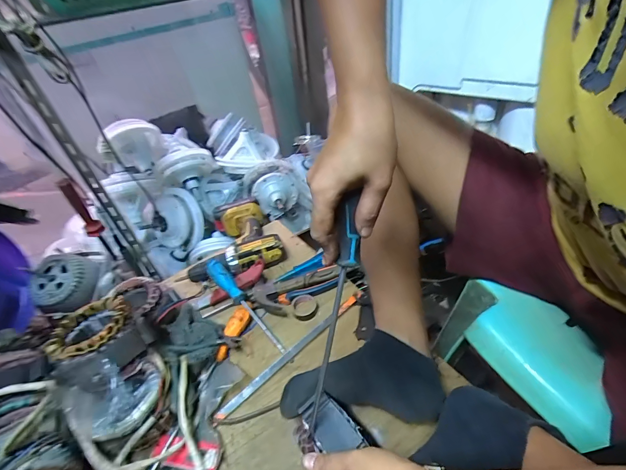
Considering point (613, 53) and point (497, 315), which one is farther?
point (497, 315)

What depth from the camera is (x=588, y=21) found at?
160 mm

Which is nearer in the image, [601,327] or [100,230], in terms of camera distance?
[601,327]

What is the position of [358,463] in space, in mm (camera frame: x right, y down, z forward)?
(41, 207, 301)

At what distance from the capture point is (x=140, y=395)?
0.458 m

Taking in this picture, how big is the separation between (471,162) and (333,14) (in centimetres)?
28.8

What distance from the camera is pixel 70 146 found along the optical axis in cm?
51.2

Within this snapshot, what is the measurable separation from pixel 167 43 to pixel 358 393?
1.153m

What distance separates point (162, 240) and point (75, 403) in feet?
1.533

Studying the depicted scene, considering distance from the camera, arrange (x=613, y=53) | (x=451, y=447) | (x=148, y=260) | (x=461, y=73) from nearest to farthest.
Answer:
1. (x=613, y=53)
2. (x=451, y=447)
3. (x=148, y=260)
4. (x=461, y=73)

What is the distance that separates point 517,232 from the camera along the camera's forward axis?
402 millimetres

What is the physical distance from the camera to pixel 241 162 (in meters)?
0.867

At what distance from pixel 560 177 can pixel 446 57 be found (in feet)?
2.253

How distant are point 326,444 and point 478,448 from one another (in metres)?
0.155

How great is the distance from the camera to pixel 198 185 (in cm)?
83.8

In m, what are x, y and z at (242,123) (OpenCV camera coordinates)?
(-0.202, -0.321, 0.945)

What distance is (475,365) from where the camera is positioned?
2.491 ft

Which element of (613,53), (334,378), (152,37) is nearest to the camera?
(613,53)

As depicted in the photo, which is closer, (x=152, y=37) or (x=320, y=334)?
(x=320, y=334)

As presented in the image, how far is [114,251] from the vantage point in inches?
24.40

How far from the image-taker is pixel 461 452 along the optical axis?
34.0 centimetres

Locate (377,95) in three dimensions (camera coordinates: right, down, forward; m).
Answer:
(0.050, -0.109, 0.252)

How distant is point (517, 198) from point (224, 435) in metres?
0.495
